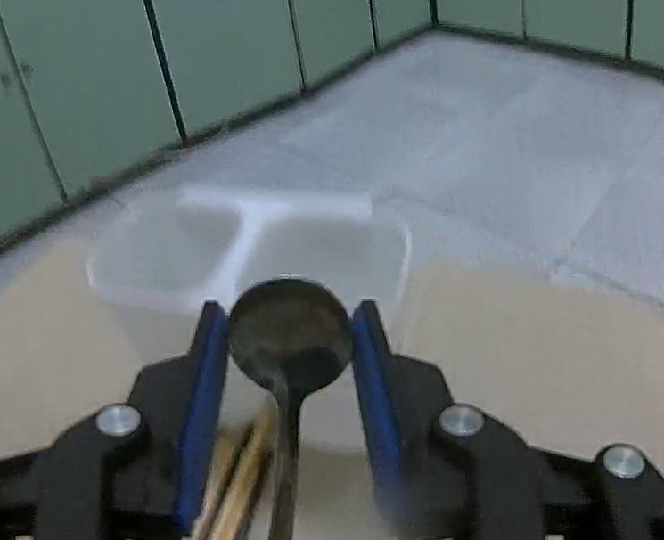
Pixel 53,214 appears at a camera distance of 148.7 cm.
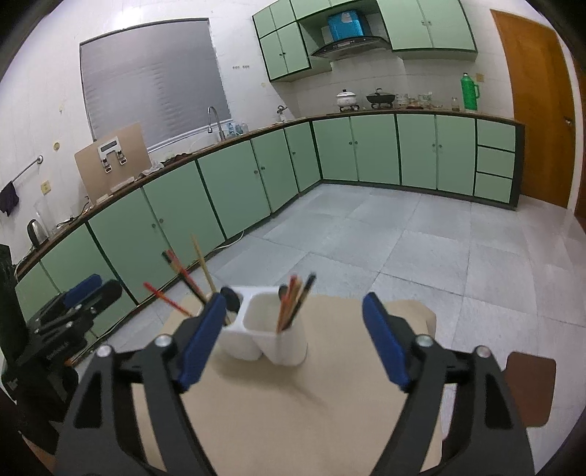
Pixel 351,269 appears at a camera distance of 125.4 cm.
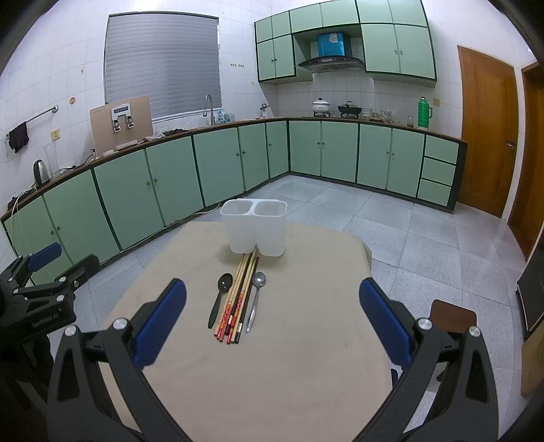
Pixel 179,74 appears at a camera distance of 167.3 cm.
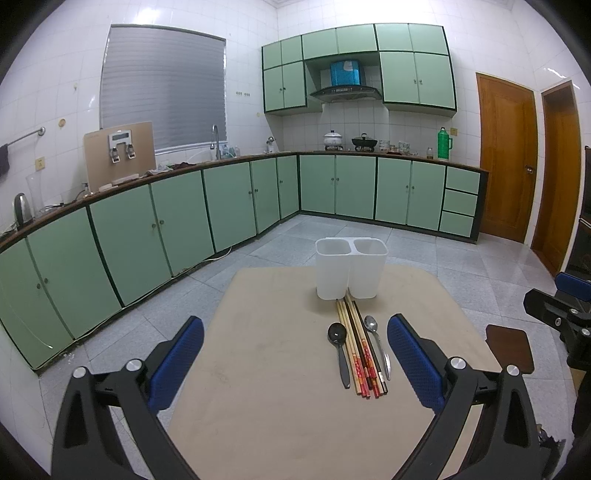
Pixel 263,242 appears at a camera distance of 212.0 cm.
